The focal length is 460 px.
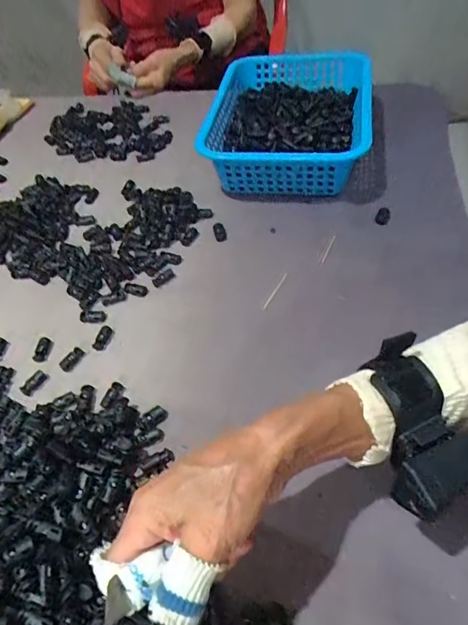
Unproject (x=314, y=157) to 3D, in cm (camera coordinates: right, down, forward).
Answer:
(9.7, -18.7, 56.0)

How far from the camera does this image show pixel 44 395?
0.467 m

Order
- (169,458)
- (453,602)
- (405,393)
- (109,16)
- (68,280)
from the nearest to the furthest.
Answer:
1. (405,393)
2. (453,602)
3. (169,458)
4. (68,280)
5. (109,16)

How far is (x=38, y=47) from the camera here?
3.927 ft

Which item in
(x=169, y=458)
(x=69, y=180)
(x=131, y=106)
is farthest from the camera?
(x=131, y=106)

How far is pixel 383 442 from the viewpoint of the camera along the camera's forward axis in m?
0.269

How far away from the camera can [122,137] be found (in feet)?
2.504

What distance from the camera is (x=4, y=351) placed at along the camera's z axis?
50.7cm

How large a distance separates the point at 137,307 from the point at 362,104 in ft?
1.304

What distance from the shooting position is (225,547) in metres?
0.230

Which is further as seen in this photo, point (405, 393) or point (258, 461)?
point (405, 393)

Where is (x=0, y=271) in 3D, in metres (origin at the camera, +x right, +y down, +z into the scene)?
(-0.301, -0.053, 0.597)

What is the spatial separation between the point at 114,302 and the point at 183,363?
12.1cm

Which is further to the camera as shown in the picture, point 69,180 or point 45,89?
point 45,89

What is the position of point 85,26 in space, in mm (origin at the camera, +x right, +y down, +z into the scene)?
(-345, -664, 1077)

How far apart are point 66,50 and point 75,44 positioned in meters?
0.047

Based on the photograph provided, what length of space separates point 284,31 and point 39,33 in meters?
0.614

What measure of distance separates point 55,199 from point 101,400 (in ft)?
1.169

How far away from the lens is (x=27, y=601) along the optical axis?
0.317m

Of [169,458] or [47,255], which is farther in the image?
[47,255]

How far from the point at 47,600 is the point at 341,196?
539 mm

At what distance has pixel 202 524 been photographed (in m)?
0.233

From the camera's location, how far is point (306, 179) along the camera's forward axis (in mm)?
598
